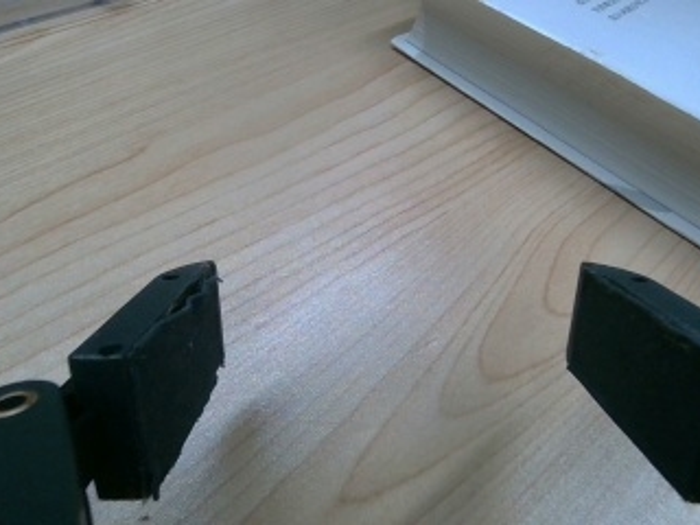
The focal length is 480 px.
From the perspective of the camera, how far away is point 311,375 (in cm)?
12.0

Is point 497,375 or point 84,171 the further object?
point 84,171

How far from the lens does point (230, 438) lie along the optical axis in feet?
0.359

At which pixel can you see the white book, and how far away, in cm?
(672, 99), 13.6 cm

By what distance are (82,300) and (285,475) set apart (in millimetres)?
72

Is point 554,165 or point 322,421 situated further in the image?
point 554,165

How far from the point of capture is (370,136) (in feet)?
0.571

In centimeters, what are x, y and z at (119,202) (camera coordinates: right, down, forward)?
(-7.3, -1.9, 14.8)

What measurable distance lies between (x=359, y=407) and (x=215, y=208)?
77mm

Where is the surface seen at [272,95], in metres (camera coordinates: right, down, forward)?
(-0.030, -0.065, 0.185)

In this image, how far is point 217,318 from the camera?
88 millimetres

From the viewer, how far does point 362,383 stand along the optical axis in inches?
4.69

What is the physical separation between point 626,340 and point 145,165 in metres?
0.147

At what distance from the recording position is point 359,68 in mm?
199

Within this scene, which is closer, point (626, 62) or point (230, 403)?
point (230, 403)

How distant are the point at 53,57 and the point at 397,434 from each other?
0.643 feet

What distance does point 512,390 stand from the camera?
4.74 inches

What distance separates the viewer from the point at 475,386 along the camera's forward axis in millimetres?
121
